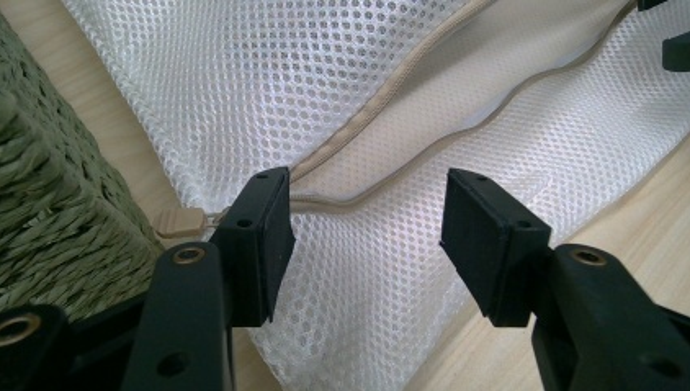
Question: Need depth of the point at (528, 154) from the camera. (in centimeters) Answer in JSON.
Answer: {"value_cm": 18.5}

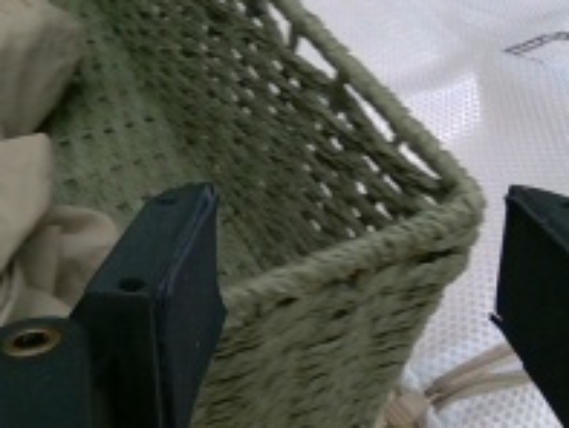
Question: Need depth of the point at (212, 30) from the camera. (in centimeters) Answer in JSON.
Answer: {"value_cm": 24.2}

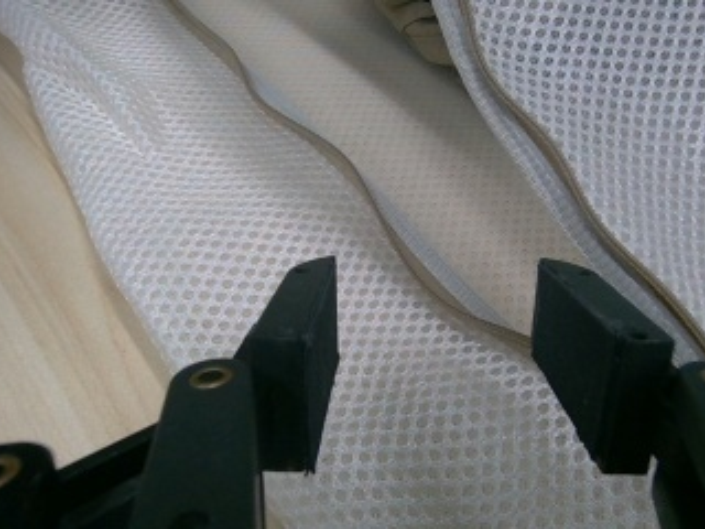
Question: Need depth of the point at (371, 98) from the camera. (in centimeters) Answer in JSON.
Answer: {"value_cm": 18.4}

